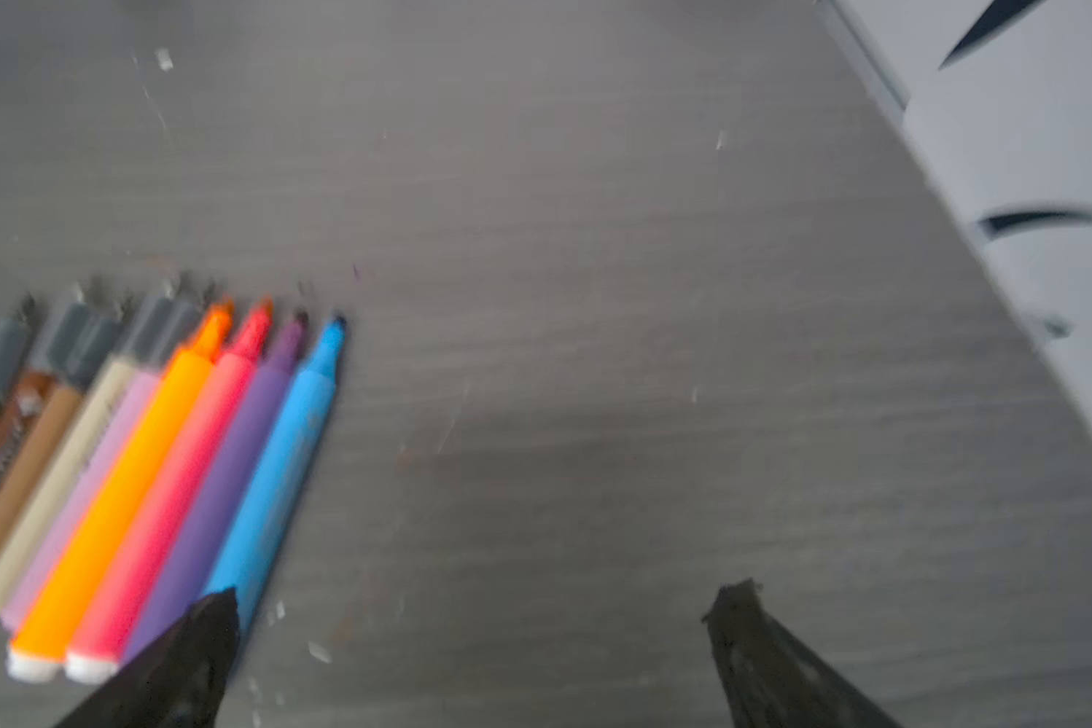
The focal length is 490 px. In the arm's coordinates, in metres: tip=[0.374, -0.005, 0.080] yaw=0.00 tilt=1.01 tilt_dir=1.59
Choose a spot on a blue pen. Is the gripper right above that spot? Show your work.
Blue pen: at (267, 503)
Where the gripper would land: (481, 628)
Offset right in the picture: about -0.070 m
Offset up in the picture: about 0.034 m
Picture right, in the arm's axes = (cos(yaw), sin(yaw)) = (cos(0.00), sin(0.00)) = (1.000, 0.000)
Picture up, in the arm's axes = (-sin(yaw), cos(yaw)) = (0.000, 1.000)
Move = offset right * picture right + offset up * picture up = -0.070 * (1.000, 0.000) + 0.034 * (0.000, 1.000) = (-0.070, 0.034) m
Target = tip + move = (0.374, -0.005) + (-0.070, 0.034) = (0.304, 0.029) m
Distance to move = sqrt((-0.070)^2 + 0.034^2) = 0.078 m
Lined up (within 0.02 m)? 0.078 >= 0.02, so no
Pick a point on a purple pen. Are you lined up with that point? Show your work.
Purple pen: at (195, 552)
Where the gripper would land: (481, 628)
Offset right in the picture: about -0.088 m
Offset up in the picture: about 0.020 m
Picture right, in the arm's axes = (cos(yaw), sin(yaw)) = (cos(0.00), sin(0.00)) = (1.000, 0.000)
Picture up, in the arm's axes = (-sin(yaw), cos(yaw)) = (0.000, 1.000)
Move = offset right * picture right + offset up * picture up = -0.088 * (1.000, 0.000) + 0.020 * (0.000, 1.000) = (-0.088, 0.020) m
Target = tip + move = (0.374, -0.005) + (-0.088, 0.020) = (0.286, 0.015) m
Distance to move = sqrt((-0.088)^2 + 0.020^2) = 0.090 m
Lined up (within 0.02 m)? 0.090 >= 0.02, so no
